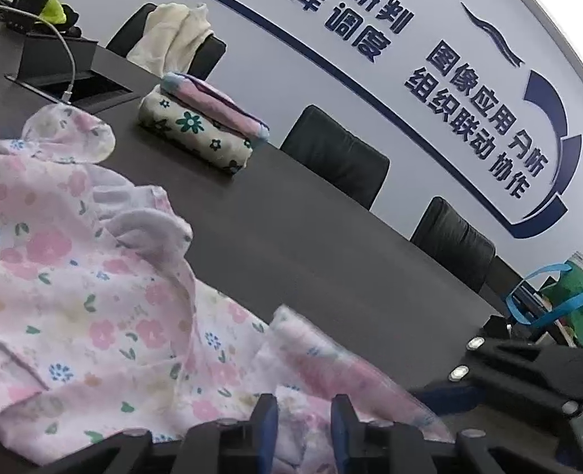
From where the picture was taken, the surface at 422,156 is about 2.88 metres away.
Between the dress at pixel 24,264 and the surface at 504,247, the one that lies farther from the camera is the surface at 504,247.
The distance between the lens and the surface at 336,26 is 2.48 metres.
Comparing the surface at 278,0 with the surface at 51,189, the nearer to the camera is the surface at 51,189.
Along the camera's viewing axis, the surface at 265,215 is 0.50 metres out.
